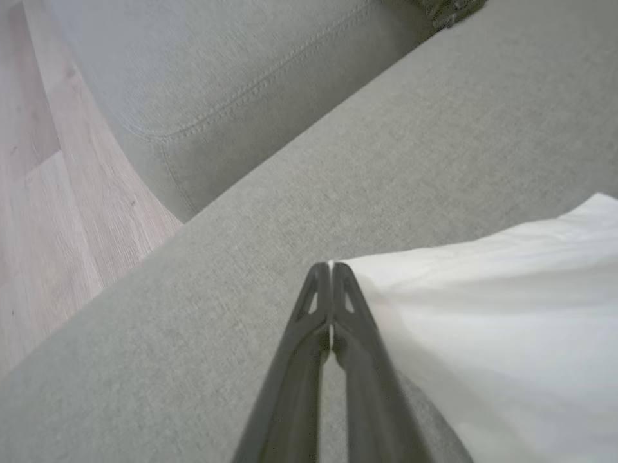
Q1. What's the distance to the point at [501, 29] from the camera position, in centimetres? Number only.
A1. 20.3

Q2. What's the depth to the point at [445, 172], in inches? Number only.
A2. 6.4

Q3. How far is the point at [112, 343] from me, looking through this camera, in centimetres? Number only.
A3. 18.7

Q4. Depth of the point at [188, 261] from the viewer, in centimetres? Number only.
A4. 19.8

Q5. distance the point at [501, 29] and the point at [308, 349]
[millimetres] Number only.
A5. 252

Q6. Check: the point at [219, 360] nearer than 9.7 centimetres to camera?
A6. No

